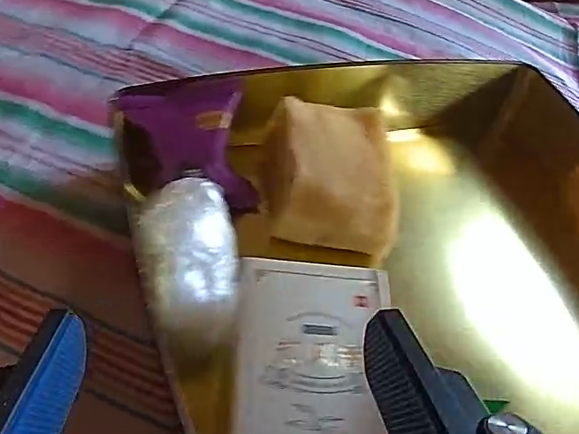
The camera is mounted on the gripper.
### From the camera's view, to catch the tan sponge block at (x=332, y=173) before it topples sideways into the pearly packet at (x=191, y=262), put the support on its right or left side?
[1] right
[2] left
[2]

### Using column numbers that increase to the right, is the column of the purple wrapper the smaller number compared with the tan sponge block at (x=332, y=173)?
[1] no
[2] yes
[2]

